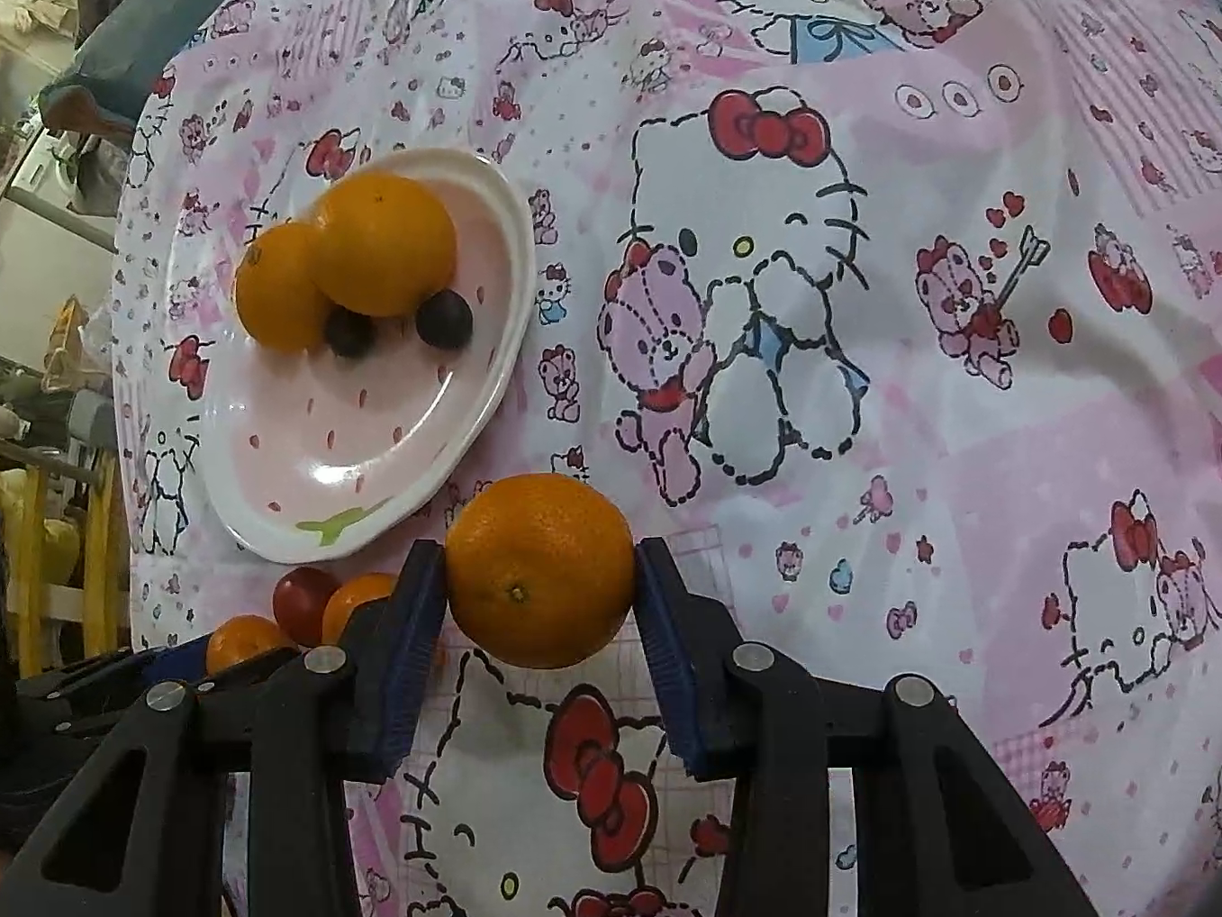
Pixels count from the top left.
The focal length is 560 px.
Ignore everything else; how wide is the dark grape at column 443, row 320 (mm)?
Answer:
About 23 millimeters
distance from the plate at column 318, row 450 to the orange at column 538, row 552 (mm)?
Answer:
About 169 millimeters
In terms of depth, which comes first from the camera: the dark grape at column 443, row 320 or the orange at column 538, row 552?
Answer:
The orange
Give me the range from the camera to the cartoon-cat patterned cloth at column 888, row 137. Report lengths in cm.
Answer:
About 14.0 centimeters
